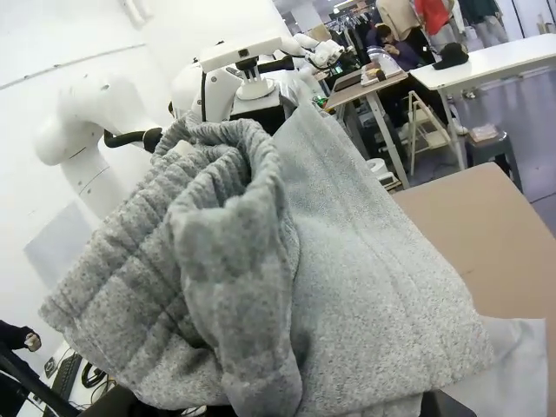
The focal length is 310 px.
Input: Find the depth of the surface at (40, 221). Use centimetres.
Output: 234.1 centimetres.
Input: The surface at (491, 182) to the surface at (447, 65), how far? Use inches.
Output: Close to 51.5 inches.
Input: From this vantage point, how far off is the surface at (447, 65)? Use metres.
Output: Close to 1.474 metres.
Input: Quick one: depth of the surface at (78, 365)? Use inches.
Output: The surface at (78, 365) sits about 36.7 inches away.
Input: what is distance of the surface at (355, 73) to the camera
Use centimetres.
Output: Around 265.7 centimetres.
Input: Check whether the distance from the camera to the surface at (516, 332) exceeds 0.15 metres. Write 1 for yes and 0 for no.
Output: 1
